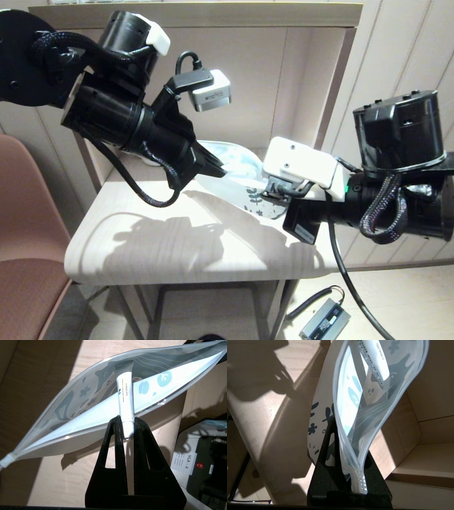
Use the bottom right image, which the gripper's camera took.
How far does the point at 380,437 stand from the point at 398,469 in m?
0.071

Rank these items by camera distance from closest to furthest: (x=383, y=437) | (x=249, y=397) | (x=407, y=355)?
1. (x=407, y=355)
2. (x=249, y=397)
3. (x=383, y=437)

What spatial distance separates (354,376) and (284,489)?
0.510 feet

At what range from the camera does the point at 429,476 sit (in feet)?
0.809

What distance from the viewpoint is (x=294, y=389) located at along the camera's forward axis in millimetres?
201

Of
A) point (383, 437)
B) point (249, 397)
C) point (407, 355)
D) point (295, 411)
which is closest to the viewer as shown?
point (407, 355)

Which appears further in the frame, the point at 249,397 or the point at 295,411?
the point at 295,411

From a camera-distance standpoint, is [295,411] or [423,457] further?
[423,457]

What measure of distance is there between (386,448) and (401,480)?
0.212 feet

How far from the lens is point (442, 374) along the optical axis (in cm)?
32.8

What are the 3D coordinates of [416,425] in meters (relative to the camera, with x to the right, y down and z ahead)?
(0.191, 0.001, 0.393)

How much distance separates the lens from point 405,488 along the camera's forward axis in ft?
0.923

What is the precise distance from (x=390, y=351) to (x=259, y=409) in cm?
15.0

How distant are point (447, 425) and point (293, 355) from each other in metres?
0.347

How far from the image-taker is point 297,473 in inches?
7.28

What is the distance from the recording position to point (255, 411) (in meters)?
0.171

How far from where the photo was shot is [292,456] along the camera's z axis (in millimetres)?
185

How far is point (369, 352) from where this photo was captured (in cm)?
9.6

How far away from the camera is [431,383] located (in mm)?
349

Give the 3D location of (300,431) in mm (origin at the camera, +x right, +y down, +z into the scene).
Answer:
(-53, 8, 196)

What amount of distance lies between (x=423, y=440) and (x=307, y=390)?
1.031 feet

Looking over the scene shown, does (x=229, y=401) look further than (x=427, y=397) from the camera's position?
No

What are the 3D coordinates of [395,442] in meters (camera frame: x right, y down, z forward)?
(0.115, 0.037, 0.324)
